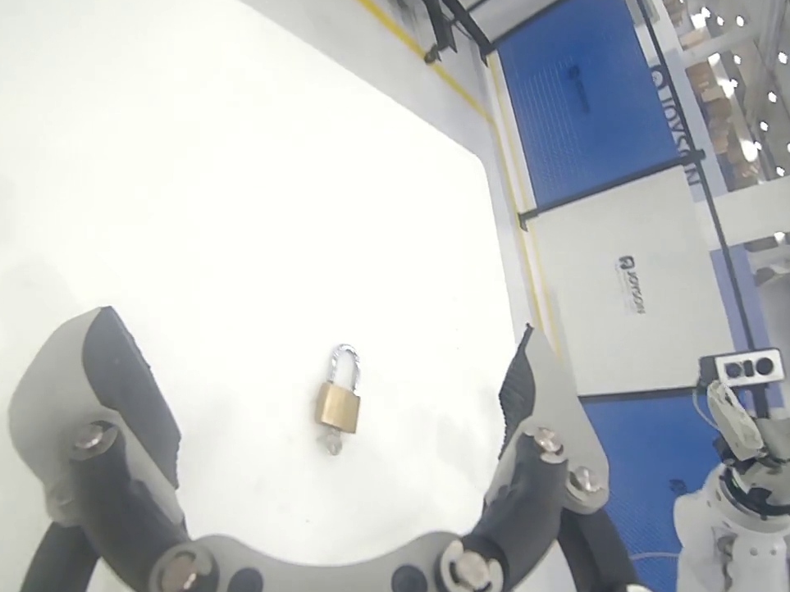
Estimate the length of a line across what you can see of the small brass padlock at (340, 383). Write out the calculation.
Real size: about 9.8 cm
Endpoints: (330, 452), (347, 344)
Size in pixels = sqrt((347 - 330)^2 + (452 - 344)^2) = 109 px
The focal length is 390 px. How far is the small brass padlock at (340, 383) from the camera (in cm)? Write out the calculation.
Distance from the camera = focal length * real size / size in pixels = 390 * 9.8 / 109 = 35.1 cm
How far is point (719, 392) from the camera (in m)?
0.349
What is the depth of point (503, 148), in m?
3.055
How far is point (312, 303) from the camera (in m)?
0.351
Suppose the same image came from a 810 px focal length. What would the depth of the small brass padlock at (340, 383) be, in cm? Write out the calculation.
Distance from the camera = focal length * real size / size in pixels = 810 * 9.8 / 109 = 72.8 cm
